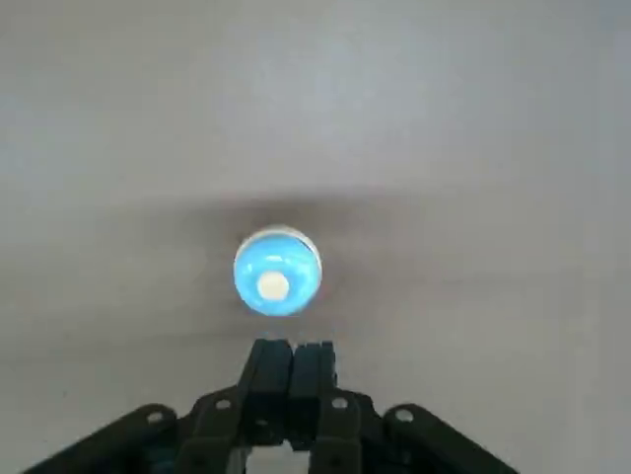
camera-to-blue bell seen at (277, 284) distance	249 millimeters
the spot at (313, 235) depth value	281 millimeters
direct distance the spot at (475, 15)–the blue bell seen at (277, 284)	219 millimeters
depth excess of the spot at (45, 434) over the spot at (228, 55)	66 millimeters
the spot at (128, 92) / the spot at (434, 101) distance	207 millimeters
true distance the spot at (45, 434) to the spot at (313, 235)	281 millimeters
